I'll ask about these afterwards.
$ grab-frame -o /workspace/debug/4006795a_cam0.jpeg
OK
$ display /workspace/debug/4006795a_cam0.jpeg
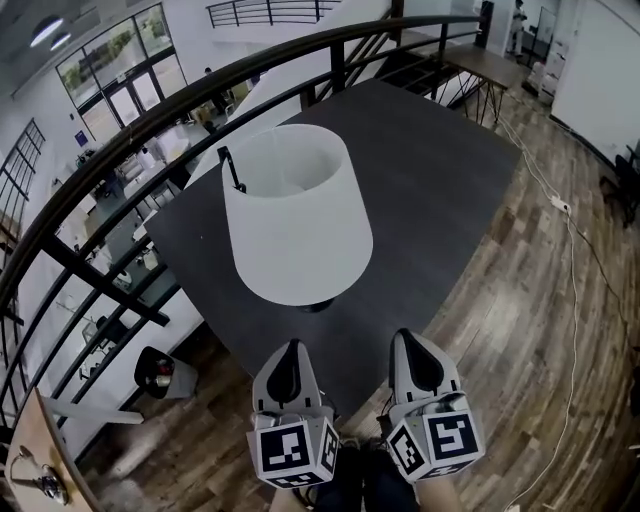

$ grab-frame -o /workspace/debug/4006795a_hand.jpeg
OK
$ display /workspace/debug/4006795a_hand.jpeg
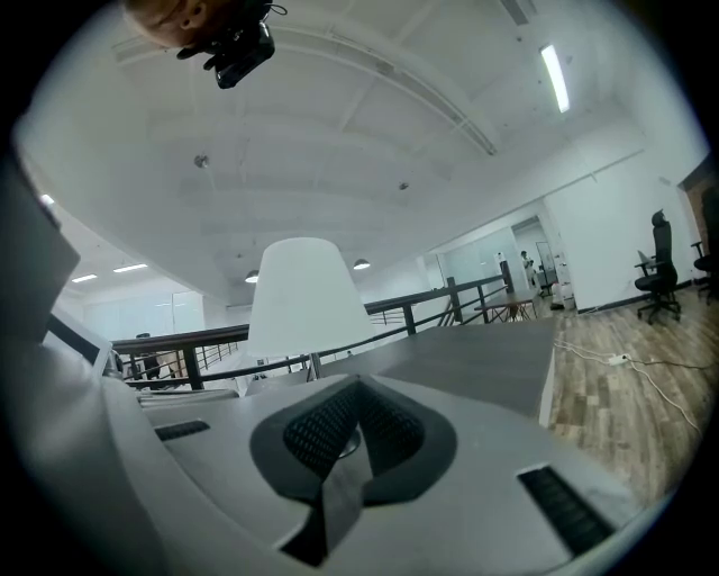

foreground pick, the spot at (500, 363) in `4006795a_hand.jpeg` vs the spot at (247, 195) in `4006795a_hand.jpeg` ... The spot at (500, 363) in `4006795a_hand.jpeg`
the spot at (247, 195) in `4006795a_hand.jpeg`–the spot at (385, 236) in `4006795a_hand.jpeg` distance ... 4.18m
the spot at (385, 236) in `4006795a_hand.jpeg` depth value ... 5.55m
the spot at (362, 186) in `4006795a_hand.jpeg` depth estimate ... 3.44m
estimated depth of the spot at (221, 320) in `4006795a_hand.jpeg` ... 5.41m
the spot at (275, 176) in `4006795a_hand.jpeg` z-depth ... 2.60m
